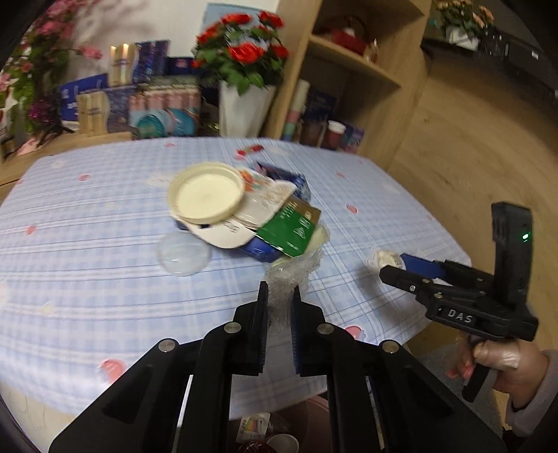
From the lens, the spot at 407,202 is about 56.4 centimeters away.
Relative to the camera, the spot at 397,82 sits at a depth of 54.4 centimeters.
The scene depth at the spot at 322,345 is 7.1 centimeters.
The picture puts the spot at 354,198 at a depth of 46.9 centimeters.
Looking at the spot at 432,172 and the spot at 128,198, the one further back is the spot at 432,172.
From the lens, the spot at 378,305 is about 25.7 centimeters away.
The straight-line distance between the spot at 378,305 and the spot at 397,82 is 76.3 centimeters.
